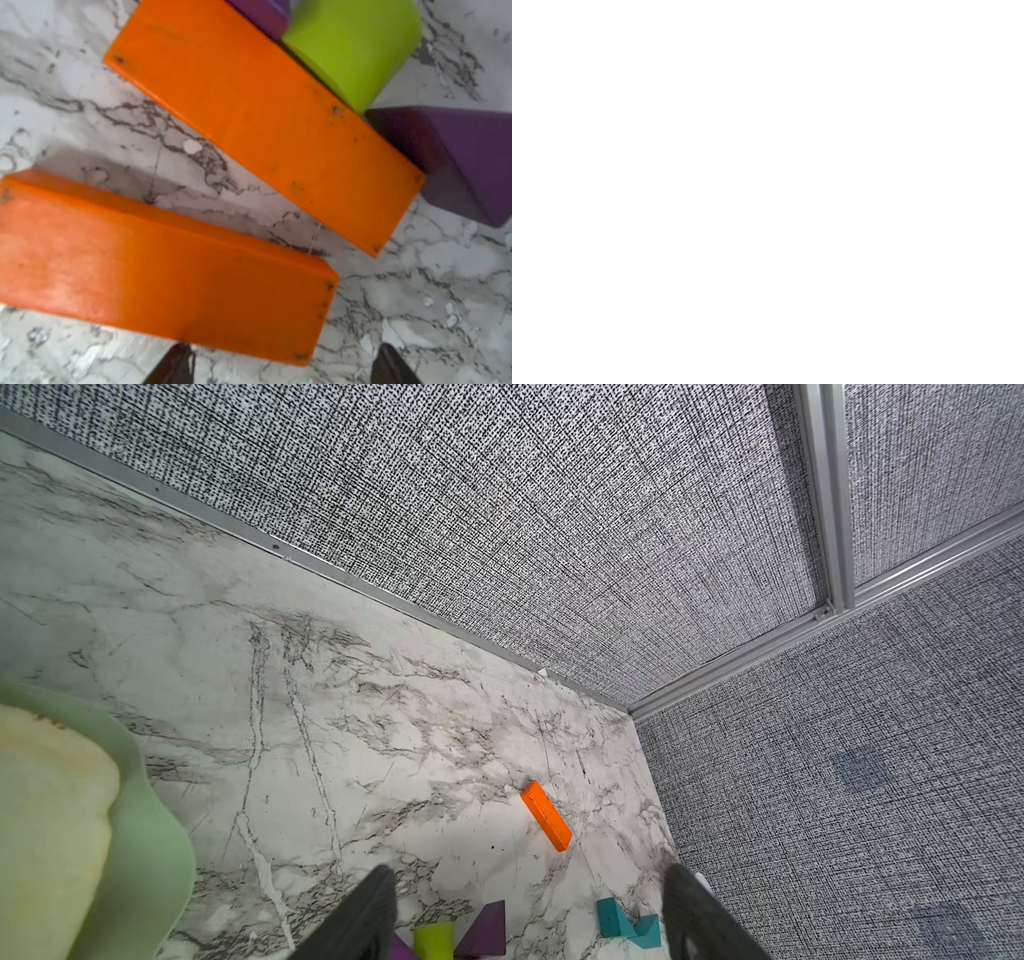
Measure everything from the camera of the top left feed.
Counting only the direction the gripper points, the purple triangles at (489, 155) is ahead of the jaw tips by 1.9 centimetres.
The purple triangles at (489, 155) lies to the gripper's right.
